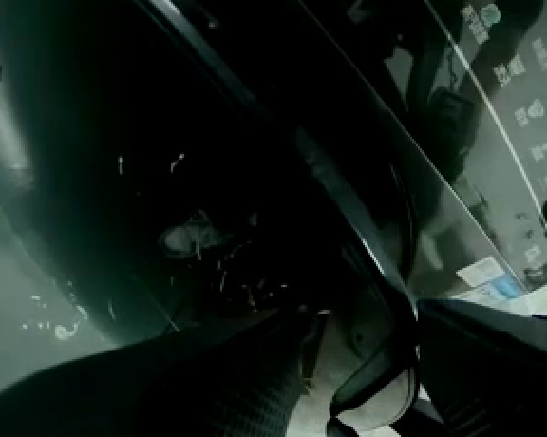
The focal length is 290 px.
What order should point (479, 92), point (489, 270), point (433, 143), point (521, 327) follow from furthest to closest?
point (489, 270)
point (433, 143)
point (479, 92)
point (521, 327)

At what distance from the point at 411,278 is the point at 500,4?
0.207 m

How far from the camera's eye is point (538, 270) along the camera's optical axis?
18.3cm

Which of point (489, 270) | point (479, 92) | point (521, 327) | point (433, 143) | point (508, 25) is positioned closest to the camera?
point (521, 327)

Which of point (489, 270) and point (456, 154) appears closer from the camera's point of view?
point (456, 154)

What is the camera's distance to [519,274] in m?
0.190

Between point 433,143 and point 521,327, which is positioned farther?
point 433,143

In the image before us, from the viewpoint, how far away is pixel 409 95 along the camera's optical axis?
0.115 m

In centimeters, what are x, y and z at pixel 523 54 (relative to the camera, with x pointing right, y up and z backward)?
(10.5, 7.0, -8.0)

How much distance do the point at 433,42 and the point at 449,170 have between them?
72 millimetres

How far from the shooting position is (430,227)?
0.173 m

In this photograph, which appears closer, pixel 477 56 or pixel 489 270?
pixel 477 56

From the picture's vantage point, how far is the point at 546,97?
0.088m

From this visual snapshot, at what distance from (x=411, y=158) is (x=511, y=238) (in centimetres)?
10.8

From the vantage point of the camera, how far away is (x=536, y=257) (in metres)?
0.170

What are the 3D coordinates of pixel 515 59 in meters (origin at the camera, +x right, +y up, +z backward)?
(0.102, 0.068, -0.083)

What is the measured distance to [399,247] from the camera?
0.197 m

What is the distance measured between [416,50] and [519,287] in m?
0.246

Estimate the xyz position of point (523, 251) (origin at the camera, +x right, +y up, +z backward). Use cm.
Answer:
(18.5, -3.4, -16.8)

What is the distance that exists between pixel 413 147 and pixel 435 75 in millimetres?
41

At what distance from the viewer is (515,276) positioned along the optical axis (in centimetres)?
19.4

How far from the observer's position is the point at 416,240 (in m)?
0.186

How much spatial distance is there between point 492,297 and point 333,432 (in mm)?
187
